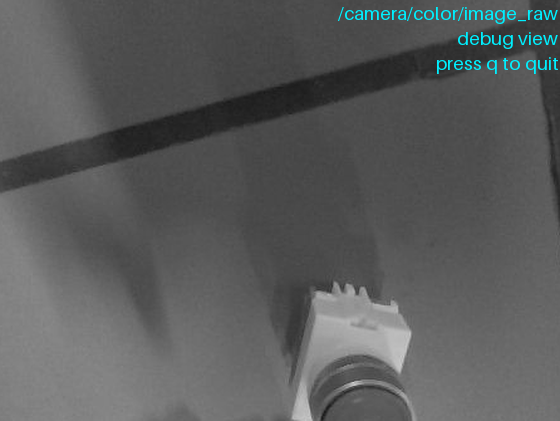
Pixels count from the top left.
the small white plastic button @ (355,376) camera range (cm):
14.7
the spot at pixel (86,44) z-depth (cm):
18.1
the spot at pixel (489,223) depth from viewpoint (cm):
19.9
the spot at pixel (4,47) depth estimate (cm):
18.0
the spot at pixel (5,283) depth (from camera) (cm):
19.7
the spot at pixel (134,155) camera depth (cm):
18.9
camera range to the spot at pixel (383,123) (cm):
19.0
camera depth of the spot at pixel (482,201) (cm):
19.7
